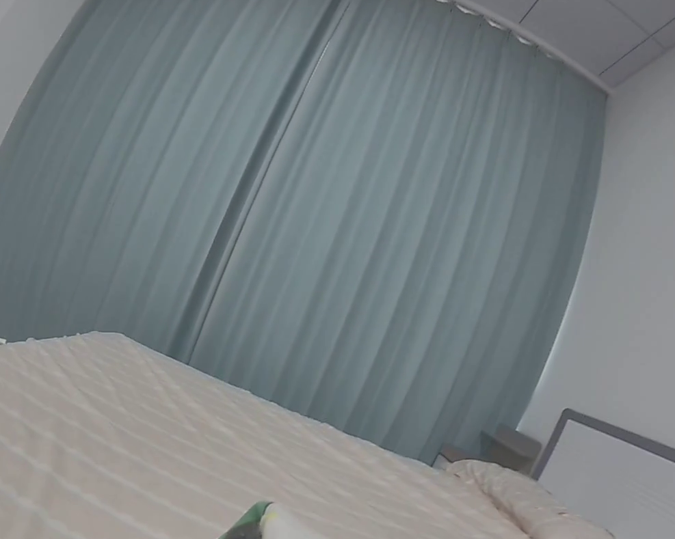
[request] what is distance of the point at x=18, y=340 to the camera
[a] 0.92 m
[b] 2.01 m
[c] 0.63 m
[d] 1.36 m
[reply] d
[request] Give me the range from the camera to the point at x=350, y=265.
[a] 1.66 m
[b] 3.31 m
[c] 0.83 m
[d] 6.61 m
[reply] a
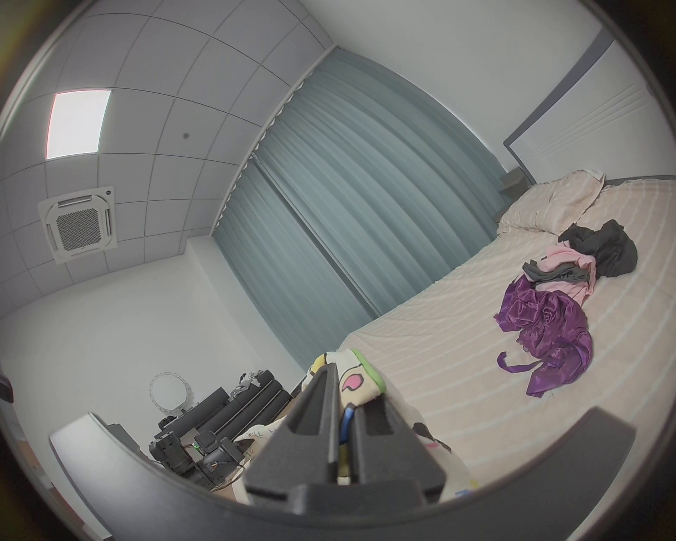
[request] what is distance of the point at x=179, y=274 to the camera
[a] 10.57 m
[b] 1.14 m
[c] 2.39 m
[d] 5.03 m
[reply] c
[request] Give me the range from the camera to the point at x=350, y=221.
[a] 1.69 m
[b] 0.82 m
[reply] a
